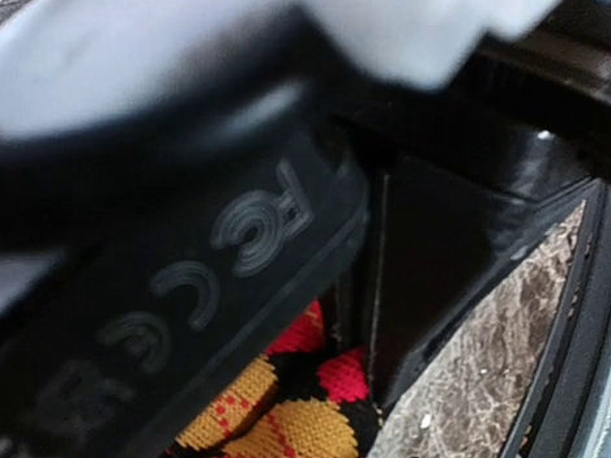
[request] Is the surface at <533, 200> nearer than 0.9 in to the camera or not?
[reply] no
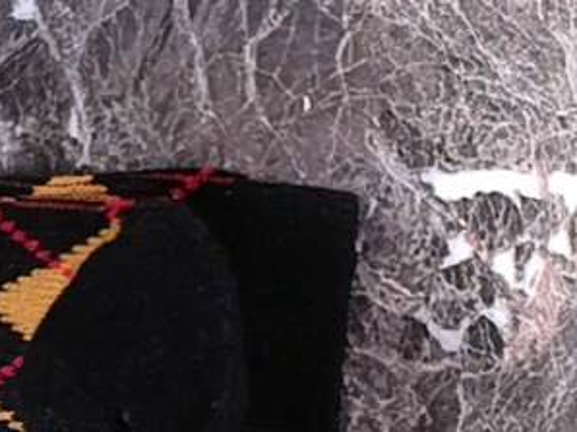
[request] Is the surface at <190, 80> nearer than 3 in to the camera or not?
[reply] no
